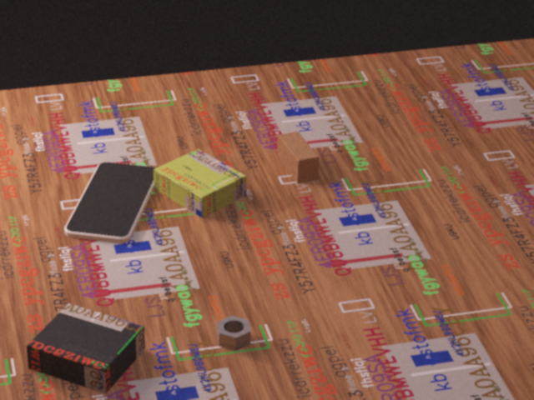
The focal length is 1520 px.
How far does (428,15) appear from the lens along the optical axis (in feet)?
13.055

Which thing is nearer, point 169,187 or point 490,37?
point 169,187

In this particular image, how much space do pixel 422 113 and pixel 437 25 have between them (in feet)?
6.658

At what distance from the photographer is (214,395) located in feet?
4.808

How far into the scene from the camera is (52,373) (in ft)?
4.863

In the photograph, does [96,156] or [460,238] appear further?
[96,156]

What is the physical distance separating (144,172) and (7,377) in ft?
1.272

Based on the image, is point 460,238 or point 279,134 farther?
point 279,134

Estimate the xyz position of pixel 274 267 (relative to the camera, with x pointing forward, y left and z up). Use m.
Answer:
(1.648, -0.008, -0.074)

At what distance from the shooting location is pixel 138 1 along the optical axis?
4023 mm

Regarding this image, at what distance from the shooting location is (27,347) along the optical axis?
1479mm

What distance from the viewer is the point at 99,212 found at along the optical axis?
172.1cm

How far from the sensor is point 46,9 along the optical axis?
3.970m

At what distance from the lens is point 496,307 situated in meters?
1.594

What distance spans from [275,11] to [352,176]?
2224mm

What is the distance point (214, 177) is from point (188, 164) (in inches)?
1.67

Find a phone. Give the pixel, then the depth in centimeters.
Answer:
(112, 202), 173.8 centimeters

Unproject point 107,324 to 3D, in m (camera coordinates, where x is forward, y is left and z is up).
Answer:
(1.508, 0.158, -0.124)
